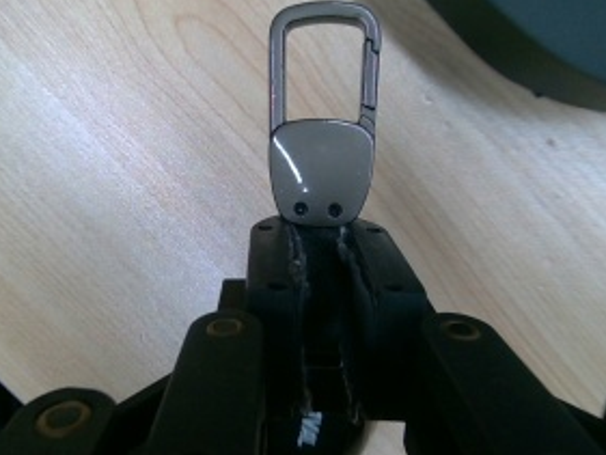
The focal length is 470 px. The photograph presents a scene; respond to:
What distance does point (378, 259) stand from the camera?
0.087m

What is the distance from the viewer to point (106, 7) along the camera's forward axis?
0.145 meters

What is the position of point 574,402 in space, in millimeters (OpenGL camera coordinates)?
(94, -61, -165)

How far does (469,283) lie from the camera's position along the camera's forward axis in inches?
6.24

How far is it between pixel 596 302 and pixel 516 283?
2.7 cm

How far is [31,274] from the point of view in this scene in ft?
0.521

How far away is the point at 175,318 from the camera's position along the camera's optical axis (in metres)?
0.161

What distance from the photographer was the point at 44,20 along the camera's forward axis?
0.145 meters

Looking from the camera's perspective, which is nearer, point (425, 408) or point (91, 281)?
point (425, 408)

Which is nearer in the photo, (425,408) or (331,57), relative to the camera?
(425,408)

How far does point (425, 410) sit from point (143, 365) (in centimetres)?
12.3

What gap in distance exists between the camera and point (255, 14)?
0.145 meters

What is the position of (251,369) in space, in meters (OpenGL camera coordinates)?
(-0.007, -0.019, -0.063)

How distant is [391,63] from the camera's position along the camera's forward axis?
0.484ft

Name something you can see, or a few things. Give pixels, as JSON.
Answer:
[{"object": "grey metal carabiner keyring", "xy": [324, 119]}]

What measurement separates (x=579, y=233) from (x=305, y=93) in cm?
9.9

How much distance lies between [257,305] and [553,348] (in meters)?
0.129
